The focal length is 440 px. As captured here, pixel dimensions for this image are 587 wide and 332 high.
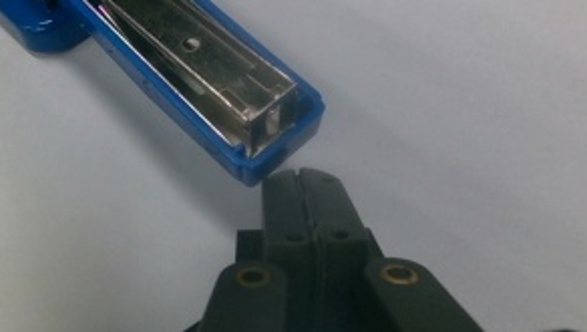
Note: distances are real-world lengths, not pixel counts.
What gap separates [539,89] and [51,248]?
0.501 ft

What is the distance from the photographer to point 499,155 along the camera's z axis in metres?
0.13

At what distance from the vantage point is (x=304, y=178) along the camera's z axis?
0.333 ft

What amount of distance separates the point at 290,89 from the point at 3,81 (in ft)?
0.32

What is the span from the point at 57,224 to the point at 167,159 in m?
0.03

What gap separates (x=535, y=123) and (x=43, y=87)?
0.496 feet

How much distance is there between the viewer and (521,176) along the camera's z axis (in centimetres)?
13.2

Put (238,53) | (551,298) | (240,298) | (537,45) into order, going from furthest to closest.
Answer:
1. (537,45)
2. (551,298)
3. (238,53)
4. (240,298)

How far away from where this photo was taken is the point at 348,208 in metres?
0.09

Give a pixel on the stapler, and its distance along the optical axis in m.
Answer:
(165, 39), 0.097 m

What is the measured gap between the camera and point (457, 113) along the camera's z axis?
0.455 ft

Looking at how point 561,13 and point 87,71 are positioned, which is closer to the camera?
point 87,71

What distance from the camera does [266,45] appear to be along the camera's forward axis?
143 millimetres

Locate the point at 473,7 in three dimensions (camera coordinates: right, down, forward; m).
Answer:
(0.062, -0.055, 0.158)

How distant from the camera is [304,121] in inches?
3.79

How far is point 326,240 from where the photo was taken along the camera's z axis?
0.08 meters

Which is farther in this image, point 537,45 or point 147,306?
point 537,45

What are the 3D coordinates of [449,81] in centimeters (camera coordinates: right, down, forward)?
(4.9, -2.7, 14.3)
